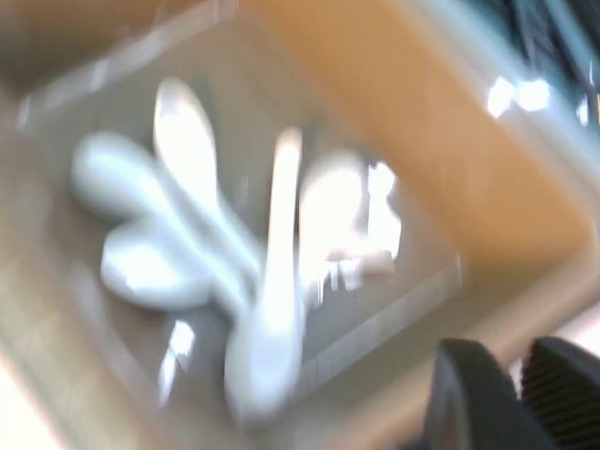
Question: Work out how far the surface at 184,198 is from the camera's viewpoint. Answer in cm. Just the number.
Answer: 33.9

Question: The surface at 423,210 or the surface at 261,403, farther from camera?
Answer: surface at 423,210

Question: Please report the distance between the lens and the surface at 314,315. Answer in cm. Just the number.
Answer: 33.9

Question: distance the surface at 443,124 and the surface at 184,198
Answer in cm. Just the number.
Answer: 13.8

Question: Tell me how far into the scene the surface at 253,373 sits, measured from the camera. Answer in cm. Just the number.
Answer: 30.7

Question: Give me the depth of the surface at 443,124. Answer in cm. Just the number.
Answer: 32.7

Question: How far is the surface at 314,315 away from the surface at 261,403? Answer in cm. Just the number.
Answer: 5.6

